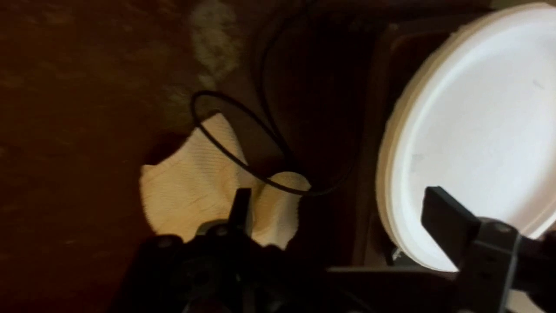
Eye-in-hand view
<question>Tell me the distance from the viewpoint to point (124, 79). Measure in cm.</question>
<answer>Roughly 31.9 centimetres.</answer>
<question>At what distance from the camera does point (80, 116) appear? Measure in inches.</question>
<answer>Looks like 12.7 inches.</answer>
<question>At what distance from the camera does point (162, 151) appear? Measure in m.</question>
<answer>About 0.367 metres from the camera.</answer>
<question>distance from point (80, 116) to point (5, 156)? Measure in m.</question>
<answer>It comes to 0.082 metres.</answer>
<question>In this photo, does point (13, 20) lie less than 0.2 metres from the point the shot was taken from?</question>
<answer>Nope.</answer>
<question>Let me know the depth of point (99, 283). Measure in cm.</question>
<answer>42.3 centimetres or so.</answer>
